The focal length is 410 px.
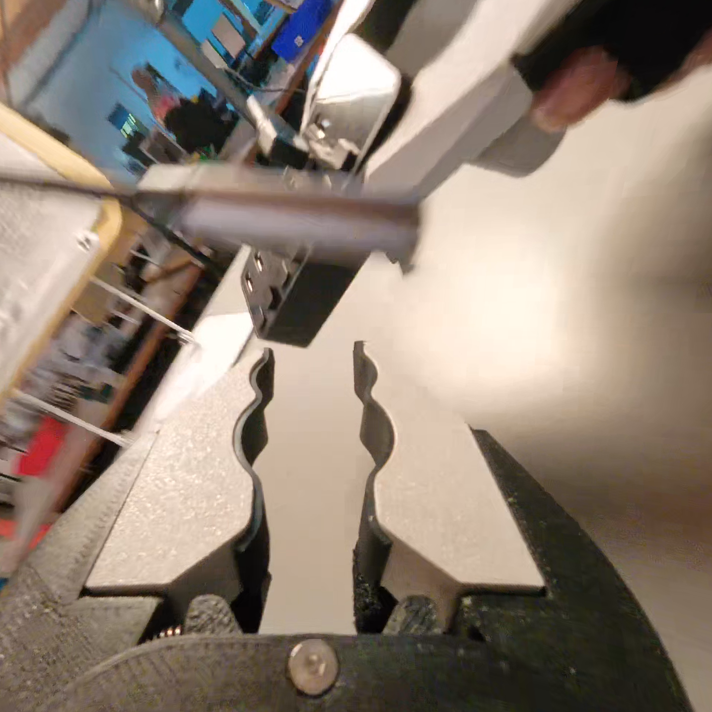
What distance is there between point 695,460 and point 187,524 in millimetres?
145

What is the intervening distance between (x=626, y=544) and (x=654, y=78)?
0.425ft

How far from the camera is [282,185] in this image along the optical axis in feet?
0.399

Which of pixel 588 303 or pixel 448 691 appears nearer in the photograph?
pixel 448 691

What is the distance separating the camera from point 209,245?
1.801 metres

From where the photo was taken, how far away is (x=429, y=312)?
24.6 cm

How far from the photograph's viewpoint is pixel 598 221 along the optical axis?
0.669 ft

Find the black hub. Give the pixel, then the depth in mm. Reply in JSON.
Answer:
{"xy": [295, 299], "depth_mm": 159}

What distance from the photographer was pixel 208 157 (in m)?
2.103

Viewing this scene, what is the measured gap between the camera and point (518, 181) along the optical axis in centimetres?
25.8

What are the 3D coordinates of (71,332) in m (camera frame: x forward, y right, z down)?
(1.698, -1.284, -0.098)

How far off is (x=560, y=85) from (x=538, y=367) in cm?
10.1

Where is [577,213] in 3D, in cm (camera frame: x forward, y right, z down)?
(21.5, 10.3, -6.6)

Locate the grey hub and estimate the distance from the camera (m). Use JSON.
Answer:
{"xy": [274, 218], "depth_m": 0.119}

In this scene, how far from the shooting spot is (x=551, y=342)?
0.605 feet

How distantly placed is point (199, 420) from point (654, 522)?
0.135 meters

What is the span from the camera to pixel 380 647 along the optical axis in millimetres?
50
